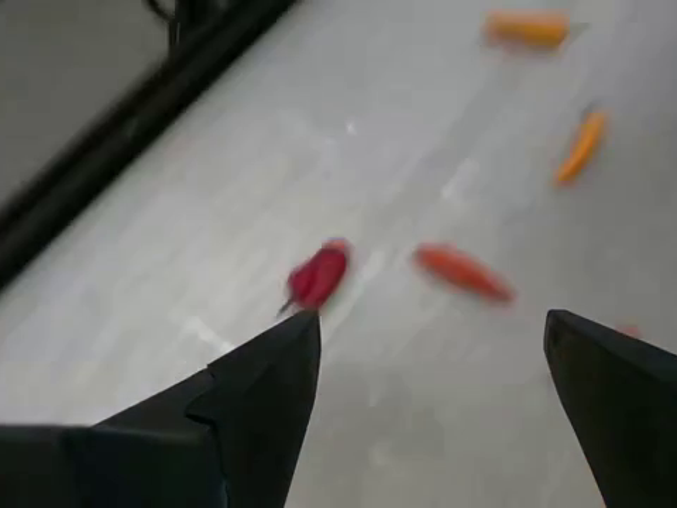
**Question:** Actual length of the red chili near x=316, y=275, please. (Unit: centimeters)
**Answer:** Approx. 4.6 centimeters.

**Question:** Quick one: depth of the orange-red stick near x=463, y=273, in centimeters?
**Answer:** Approx. 24.8 centimeters.

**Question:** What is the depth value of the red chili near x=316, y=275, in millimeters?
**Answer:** Approx. 233 millimeters.

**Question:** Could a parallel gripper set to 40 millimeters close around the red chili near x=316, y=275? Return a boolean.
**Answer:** True

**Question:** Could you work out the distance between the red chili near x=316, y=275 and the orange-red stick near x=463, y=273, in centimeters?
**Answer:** Approx. 7.8 centimeters.

